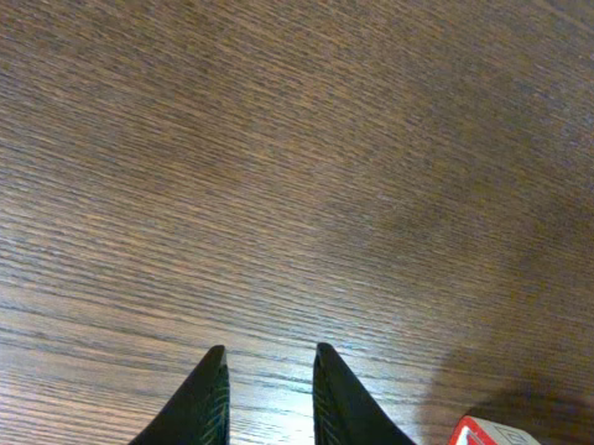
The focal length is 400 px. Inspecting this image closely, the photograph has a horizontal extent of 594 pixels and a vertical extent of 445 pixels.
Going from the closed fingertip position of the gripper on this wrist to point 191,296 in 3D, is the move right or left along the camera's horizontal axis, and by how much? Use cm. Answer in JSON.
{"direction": "left", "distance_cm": 2.9}

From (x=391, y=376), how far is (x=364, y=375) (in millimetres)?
11

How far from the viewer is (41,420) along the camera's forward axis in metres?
0.128

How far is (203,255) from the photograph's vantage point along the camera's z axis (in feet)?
0.426

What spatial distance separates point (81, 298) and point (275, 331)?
6.5 centimetres

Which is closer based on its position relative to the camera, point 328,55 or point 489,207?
point 328,55

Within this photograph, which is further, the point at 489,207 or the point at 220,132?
the point at 489,207

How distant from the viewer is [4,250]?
116mm

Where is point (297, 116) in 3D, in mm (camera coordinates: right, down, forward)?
(0, -34, 128)

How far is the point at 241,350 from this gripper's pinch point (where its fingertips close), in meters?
0.048

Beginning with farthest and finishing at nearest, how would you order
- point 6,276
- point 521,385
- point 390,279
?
point 521,385 → point 390,279 → point 6,276

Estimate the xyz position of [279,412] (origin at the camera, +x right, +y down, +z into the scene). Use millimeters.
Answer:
(-7, 70, 147)

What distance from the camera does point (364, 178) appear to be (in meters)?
0.137

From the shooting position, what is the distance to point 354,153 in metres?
0.135

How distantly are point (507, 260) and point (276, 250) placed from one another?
9.0cm

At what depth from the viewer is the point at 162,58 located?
11.6 centimetres

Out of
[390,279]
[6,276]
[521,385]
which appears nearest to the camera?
[6,276]

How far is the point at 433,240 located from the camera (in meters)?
0.148

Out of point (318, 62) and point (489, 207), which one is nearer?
point (318, 62)

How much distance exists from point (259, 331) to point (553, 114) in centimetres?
13.1

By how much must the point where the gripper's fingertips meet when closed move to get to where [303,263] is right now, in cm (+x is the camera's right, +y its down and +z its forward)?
(0.8, -2.0, 4.3)

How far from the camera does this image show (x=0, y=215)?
11.4cm

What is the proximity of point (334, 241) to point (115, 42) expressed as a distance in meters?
0.091

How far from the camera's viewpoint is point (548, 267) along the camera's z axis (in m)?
0.162

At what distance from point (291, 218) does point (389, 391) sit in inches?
3.14

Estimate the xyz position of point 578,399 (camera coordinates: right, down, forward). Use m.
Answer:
(0.122, 0.077, 0.180)

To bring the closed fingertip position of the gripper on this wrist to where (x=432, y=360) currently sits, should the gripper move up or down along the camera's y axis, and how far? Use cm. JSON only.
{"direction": "down", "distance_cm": 2.0}
